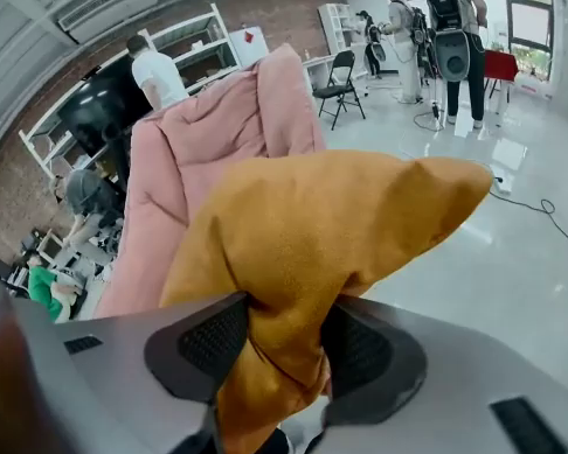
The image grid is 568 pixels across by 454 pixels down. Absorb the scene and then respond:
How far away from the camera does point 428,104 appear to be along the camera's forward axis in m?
1.563

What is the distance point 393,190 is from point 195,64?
10.994 feet

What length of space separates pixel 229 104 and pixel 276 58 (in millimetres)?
184

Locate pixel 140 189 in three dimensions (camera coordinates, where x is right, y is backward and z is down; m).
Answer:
(-0.469, -0.478, -0.111)

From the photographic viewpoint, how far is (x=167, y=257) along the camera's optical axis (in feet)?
1.587

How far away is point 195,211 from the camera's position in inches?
22.18

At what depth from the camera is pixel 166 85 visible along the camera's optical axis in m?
0.982

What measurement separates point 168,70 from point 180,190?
51.92 inches

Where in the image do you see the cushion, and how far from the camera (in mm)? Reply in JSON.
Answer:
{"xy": [296, 258], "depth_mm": 85}

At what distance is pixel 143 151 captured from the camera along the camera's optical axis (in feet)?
1.564

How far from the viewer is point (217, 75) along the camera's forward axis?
1.797 metres

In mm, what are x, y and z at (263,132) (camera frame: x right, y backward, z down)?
(-59, -454, -267)

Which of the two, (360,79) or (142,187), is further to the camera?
(360,79)

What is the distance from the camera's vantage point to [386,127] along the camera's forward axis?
4.976ft

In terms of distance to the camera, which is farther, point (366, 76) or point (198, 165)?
point (366, 76)

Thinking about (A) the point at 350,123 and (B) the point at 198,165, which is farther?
(A) the point at 350,123

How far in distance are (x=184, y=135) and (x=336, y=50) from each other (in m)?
4.440

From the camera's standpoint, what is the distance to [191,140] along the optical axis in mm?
490
